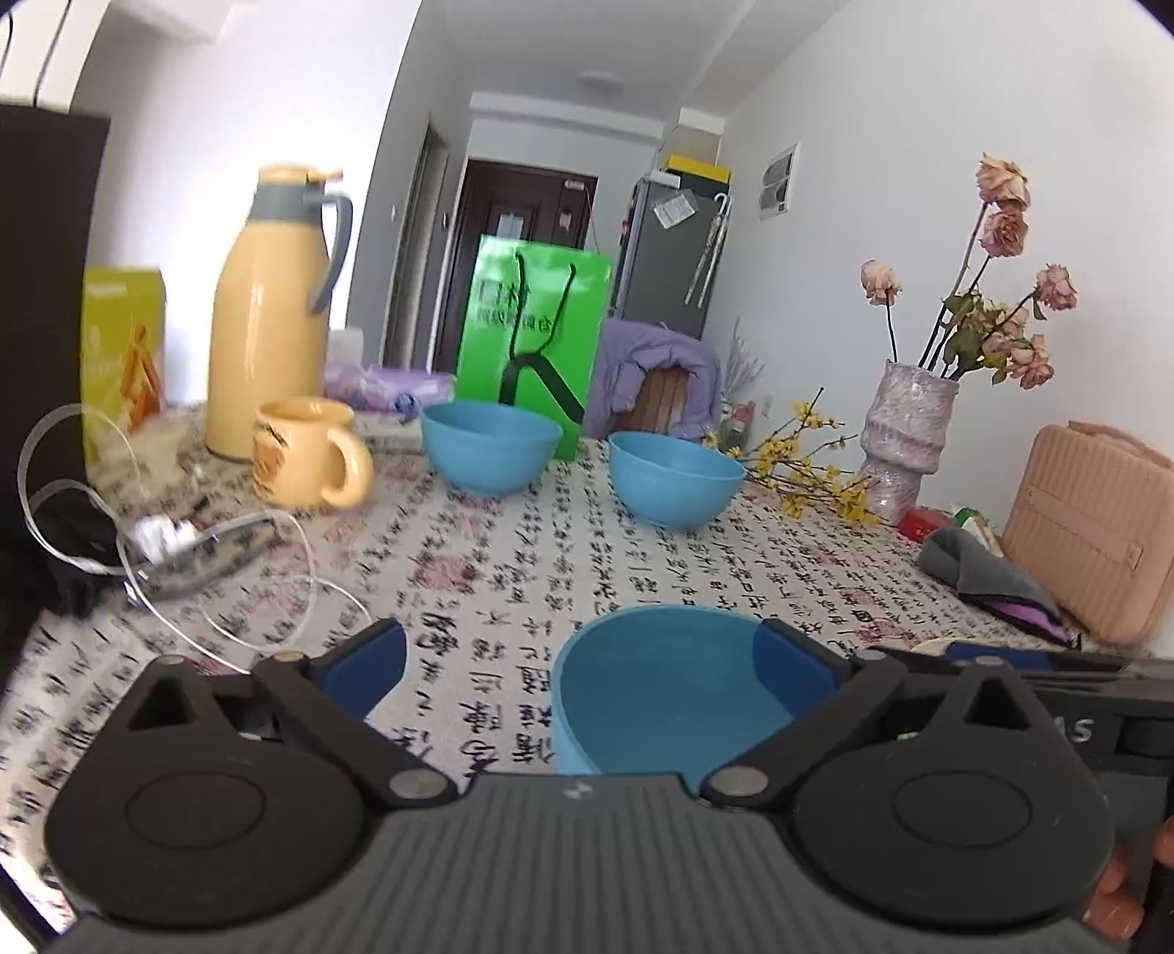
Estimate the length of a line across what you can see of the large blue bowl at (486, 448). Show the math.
Real size ~ 12.2 cm
Edges: (423, 439), (549, 459)
Size in pixels = sqrt((549 - 423)**2 + (459 - 439)**2) = 128 px
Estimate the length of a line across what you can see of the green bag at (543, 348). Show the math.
Real size ~ 16.8 cm
Edges: (463, 332), (593, 359)
Size in pixels = sqrt((593 - 463)**2 + (359 - 332)**2) = 133 px
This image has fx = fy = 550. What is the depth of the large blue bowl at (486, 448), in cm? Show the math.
Distance from the camera = focal length * real size / size in pixels = 550 * 12.2 / 128 = 52.4 cm
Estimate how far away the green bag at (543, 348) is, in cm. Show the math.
Distance from the camera = focal length * real size / size in pixels = 550 * 16.8 / 133 = 69.5 cm
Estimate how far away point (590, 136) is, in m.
4.16
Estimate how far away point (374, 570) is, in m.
0.36
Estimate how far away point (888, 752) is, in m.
0.06
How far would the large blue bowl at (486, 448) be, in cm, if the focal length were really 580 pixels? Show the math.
Distance from the camera = focal length * real size / size in pixels = 580 * 12.2 / 128 = 55.3 cm
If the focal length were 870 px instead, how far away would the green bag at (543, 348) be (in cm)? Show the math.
Distance from the camera = focal length * real size / size in pixels = 870 * 16.8 / 133 = 109.9 cm
